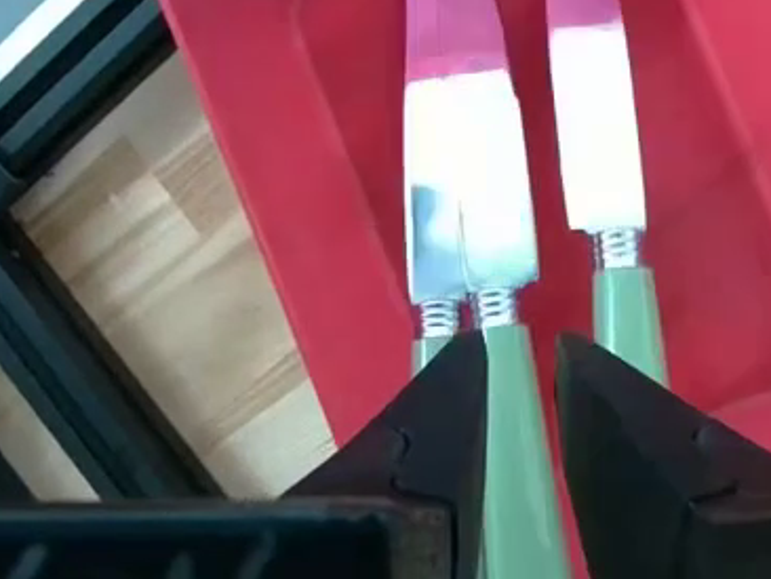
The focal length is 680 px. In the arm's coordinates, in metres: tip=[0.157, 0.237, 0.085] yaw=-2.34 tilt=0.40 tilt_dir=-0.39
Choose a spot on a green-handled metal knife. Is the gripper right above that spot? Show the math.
Green-handled metal knife: at (491, 255)
Where the gripper would land: (534, 332)
Offset right in the image ≈ -0.009 m
Offset up in the image ≈ 0.016 m
Image right, in the arm's axes = (cos(yaw), sin(yaw)) = (cos(-2.34), sin(-2.34)) = (-0.696, -0.718)
Image up, in the arm's axes = (-sin(yaw), cos(yaw)) = (0.718, -0.696)
Move = offset right · image right + offset up · image up = -0.009 · (-0.696, -0.718) + 0.016 · (0.718, -0.696) = (0.018, -0.005) m
Goal = tip + move = (0.157, 0.237) + (0.018, -0.005) = (0.175, 0.232) m
Length of the move = √(0.018² + (-0.005)²) = 0.019 m
Lined up (within 0.02 m)? 0.019 < 0.02, so yes
